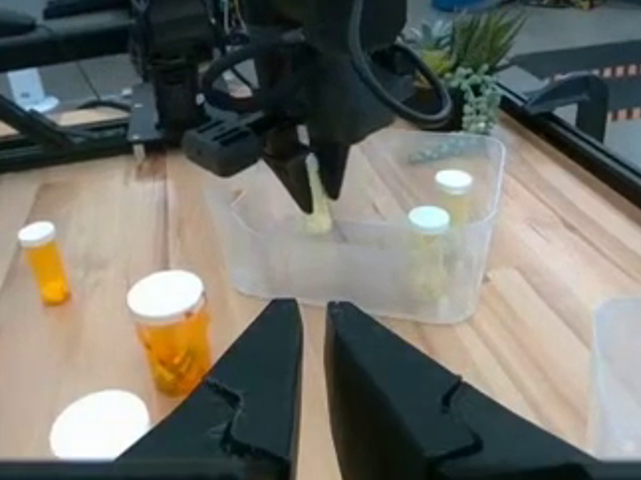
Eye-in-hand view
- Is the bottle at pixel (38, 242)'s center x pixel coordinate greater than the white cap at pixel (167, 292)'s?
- no
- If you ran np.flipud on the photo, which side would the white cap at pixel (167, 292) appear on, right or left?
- left
